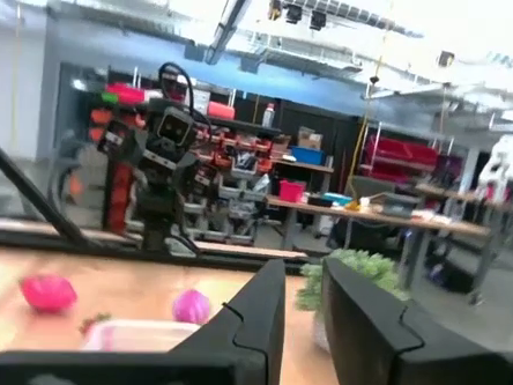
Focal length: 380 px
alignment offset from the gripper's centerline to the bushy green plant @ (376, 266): 134 mm to the right, 189 mm down
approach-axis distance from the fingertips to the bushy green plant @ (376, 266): 343 mm
